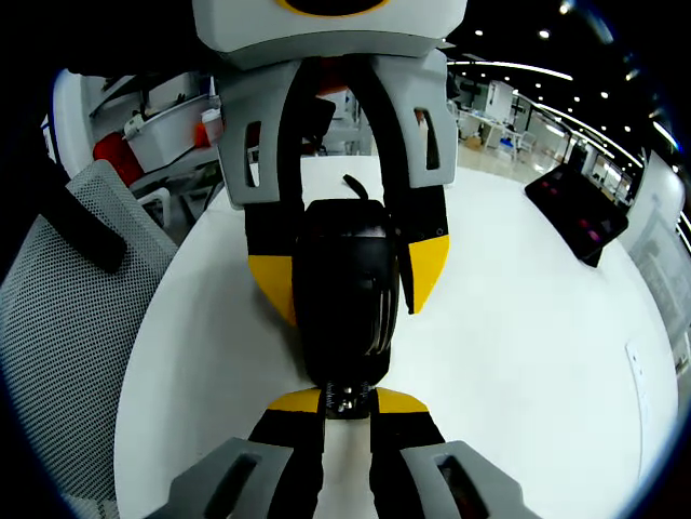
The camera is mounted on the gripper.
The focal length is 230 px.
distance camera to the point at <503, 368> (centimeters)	13.3
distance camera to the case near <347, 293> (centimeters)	8.9
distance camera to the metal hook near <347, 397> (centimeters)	11.2
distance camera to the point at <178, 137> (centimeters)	75.3
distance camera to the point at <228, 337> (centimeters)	15.0
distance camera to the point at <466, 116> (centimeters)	302.8
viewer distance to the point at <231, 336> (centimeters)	15.1
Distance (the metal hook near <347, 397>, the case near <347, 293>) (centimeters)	6.4
